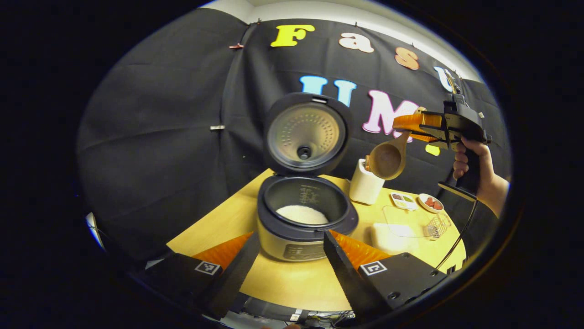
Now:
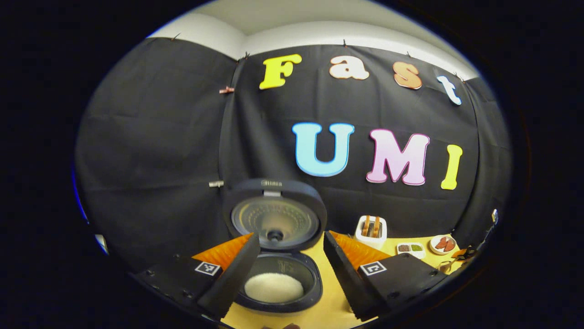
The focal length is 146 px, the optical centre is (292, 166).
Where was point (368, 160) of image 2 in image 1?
[366, 113]
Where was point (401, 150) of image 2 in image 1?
[394, 110]
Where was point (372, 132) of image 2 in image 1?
[370, 91]
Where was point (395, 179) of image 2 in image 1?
[387, 132]
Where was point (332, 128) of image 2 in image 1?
[337, 82]
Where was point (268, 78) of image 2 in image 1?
[280, 39]
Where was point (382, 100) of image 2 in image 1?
[382, 70]
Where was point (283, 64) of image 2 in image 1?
[296, 30]
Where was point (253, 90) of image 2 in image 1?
[263, 47]
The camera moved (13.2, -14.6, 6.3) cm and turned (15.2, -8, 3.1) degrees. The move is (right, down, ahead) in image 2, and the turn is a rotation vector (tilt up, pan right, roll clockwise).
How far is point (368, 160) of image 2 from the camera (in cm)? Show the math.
Match in image 1: (366, 113)
Lens distortion: too large to triangulate
Estimated depth ≈ 65.9 cm
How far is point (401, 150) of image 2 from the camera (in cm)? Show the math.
Match in image 1: (394, 110)
Lens distortion: too large to triangulate
Estimated depth ≈ 58.4 cm
